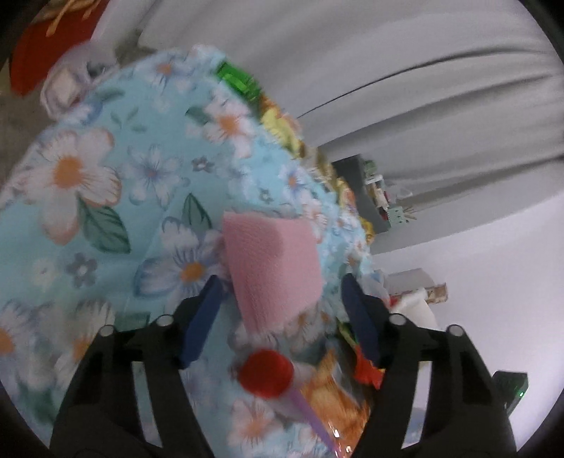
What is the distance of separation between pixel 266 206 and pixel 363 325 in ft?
0.499

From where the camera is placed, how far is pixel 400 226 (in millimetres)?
1460

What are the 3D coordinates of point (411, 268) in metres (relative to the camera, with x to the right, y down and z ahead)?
(1.177, 0.402, 1.708)

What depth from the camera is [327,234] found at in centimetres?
30.8

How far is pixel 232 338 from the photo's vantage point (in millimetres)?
141

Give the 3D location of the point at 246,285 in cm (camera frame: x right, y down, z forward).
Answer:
(-2.5, 4.1, 14.3)

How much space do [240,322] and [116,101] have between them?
19.6cm

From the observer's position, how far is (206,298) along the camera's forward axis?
0.298ft

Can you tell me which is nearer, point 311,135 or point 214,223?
point 214,223

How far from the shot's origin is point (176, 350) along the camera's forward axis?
0.061 meters

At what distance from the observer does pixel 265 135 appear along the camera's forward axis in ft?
0.802

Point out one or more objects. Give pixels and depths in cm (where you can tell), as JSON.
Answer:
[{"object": "pink napkin", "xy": [271, 267]}, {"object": "floral tablecloth", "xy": [105, 197], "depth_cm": 9.4}, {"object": "red-capped wrapper", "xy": [266, 373]}]

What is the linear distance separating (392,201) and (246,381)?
1.460 m

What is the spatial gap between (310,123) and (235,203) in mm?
896

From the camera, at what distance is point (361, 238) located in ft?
1.370

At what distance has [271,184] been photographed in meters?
0.228

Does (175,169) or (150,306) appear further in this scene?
(175,169)

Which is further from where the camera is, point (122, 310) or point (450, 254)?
point (450, 254)
